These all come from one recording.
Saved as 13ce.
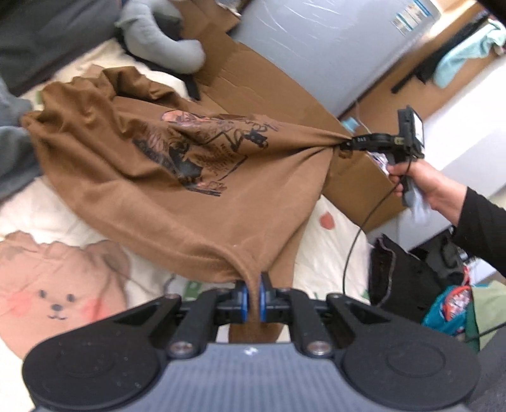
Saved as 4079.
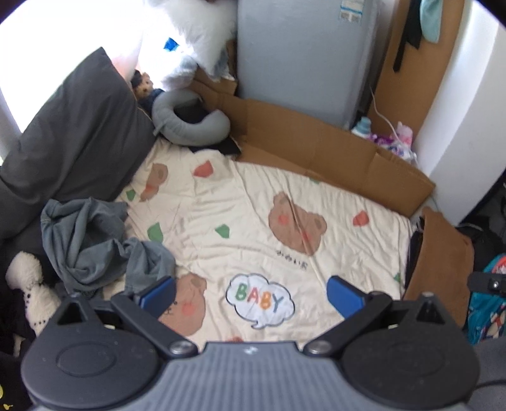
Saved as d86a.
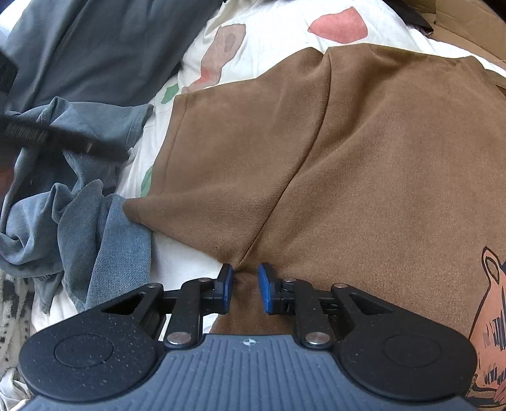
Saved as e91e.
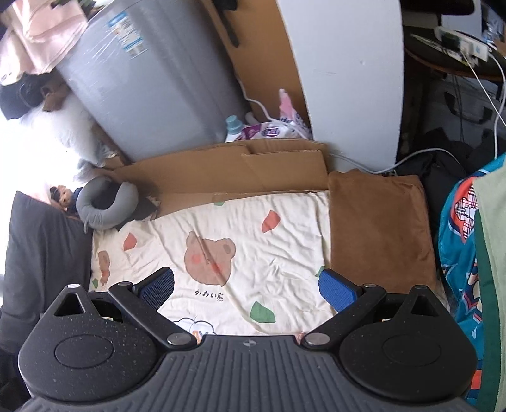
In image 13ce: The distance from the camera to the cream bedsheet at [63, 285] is 21.8 centimeters.
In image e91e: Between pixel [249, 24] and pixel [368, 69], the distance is 44.2 centimeters.
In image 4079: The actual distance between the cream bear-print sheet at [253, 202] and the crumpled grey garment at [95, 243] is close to 50.8 centimeters.
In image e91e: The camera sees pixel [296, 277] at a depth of 62.1 centimeters.
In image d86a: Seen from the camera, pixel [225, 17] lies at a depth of 28.7 centimeters.
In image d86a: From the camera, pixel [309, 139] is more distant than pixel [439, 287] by 7.6 centimeters.
